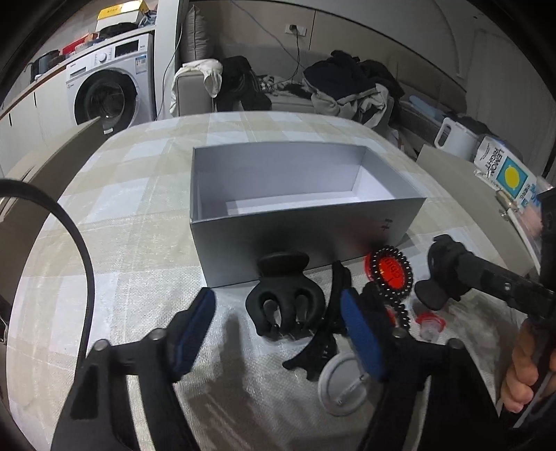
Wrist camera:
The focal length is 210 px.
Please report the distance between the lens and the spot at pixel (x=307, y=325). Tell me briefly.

I'd estimate 11.0 cm.

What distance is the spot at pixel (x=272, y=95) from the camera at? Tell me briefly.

Around 104.8 cm.

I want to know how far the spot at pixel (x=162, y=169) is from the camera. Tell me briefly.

It's 24.7 cm away.

